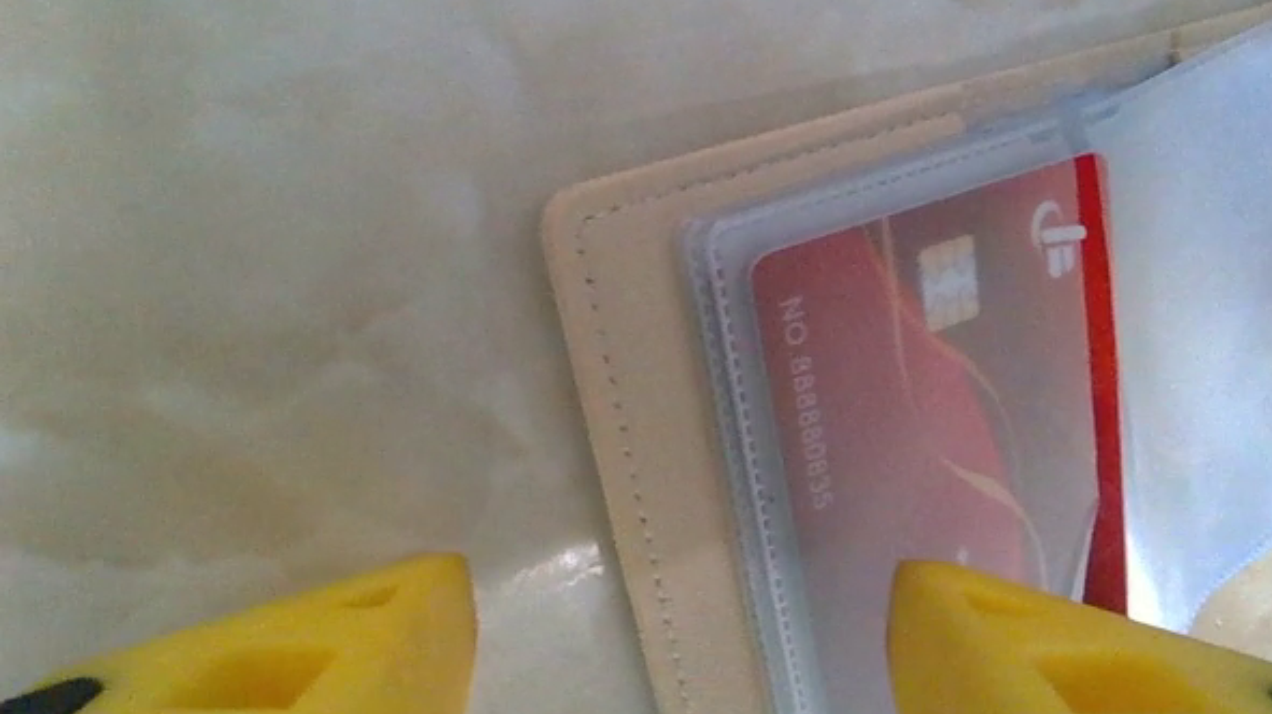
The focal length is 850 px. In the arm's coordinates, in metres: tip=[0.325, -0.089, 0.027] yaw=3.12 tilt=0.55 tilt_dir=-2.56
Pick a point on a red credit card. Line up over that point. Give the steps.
Red credit card: at (939, 334)
Where the gripper would land: (627, 545)
Offset right in the picture ≈ 0.046 m
Offset up in the picture ≈ 0.024 m
Picture right, in the arm's axes = (cos(yaw), sin(yaw)) = (cos(3.12), sin(3.12)) = (-1.000, 0.022)
Picture up, in the arm's axes = (-sin(yaw), cos(yaw)) = (-0.022, -1.000)
Move = offset right × picture right + offset up × picture up = 0.046 × (-1.000, 0.022) + 0.024 × (-0.022, -1.000) = (-0.047, -0.023) m
Goal = tip + move = (0.325, -0.089) + (-0.047, -0.023) = (0.278, -0.112) m
Length of the move = √((-0.047)² + (-0.023)²) = 0.052 m
Lined up to begin with (within 0.02 m)? 0.052 ≥ 0.02, so no
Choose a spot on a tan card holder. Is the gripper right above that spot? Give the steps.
Tan card holder: at (614, 226)
Where the gripper would land: (627, 545)
Offset right in the picture ≈ -0.003 m
Offset up in the picture ≈ 0.040 m
Picture right, in the arm's axes = (cos(yaw), sin(yaw)) = (cos(3.12), sin(3.12)) = (-1.000, 0.022)
Picture up, in the arm's axes = (-sin(yaw), cos(yaw)) = (-0.022, -1.000)
Move = offset right × picture right + offset up × picture up = -0.003 × (-1.000, 0.022) + 0.040 × (-0.022, -1.000) = (0.002, -0.040) m
Goal = tip + move = (0.325, -0.089) + (0.002, -0.040) = (0.327, -0.129) m
Length of the move = √(0.002² + (-0.040)²) = 0.040 m
Lined up (within 0.02 m)? 0.040 ≥ 0.02, so no
